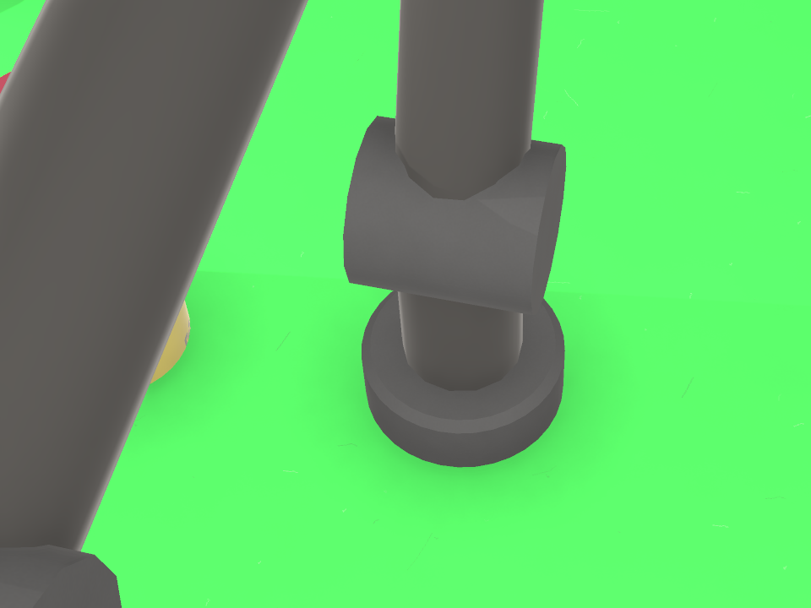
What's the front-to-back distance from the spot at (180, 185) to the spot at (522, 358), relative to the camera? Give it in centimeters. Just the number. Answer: 35.8
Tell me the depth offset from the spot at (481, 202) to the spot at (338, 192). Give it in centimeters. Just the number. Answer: 20.1
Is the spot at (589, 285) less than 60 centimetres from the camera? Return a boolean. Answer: False
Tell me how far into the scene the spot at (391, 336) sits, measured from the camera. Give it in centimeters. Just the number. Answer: 68.5
